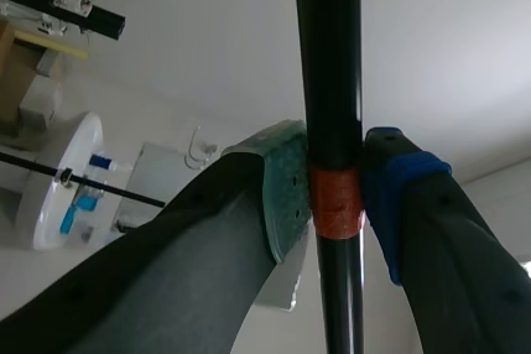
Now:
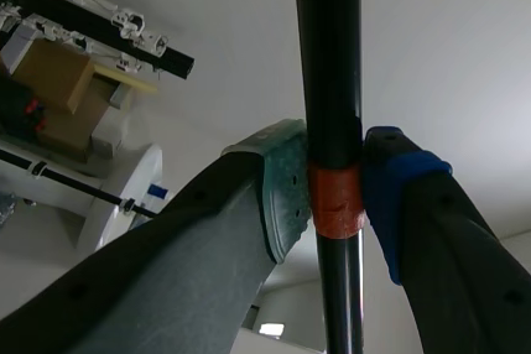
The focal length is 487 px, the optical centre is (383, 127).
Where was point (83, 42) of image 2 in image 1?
out of view
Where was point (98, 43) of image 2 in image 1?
[14, 4]
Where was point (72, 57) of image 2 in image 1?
out of view
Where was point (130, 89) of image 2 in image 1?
[58, 55]
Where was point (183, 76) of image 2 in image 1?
[114, 36]
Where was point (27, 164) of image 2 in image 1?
out of view
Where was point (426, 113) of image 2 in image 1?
[374, 63]
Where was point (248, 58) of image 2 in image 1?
[184, 15]
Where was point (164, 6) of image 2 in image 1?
out of view
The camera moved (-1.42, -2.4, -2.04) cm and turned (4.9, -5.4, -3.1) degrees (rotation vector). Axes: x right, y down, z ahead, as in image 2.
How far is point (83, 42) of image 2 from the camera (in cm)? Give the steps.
Same point in image 1: out of view, so can't triangulate
Depth ≈ 177.4 cm
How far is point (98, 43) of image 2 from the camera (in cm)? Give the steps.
Same point in image 1: (14, 4)
Lens distortion: too large to triangulate
Depth ≈ 174.7 cm
